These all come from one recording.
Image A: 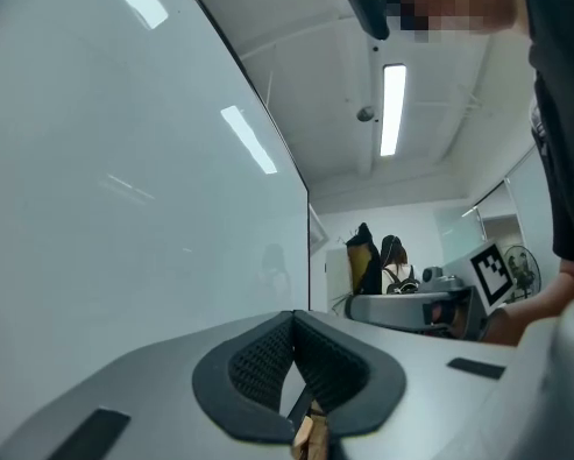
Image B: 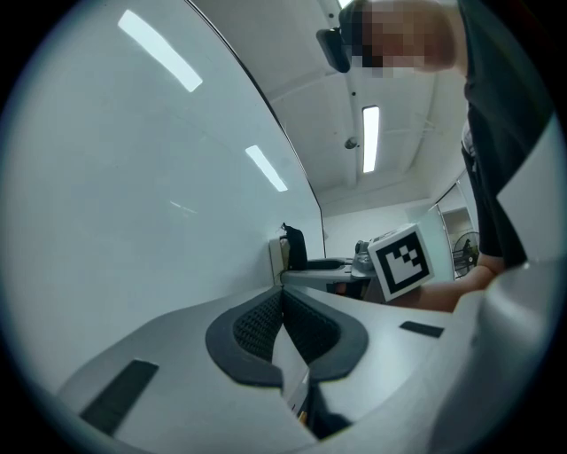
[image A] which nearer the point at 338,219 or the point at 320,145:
the point at 320,145
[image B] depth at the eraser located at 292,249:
0.20 meters
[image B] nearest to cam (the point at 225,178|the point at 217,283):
the point at 217,283
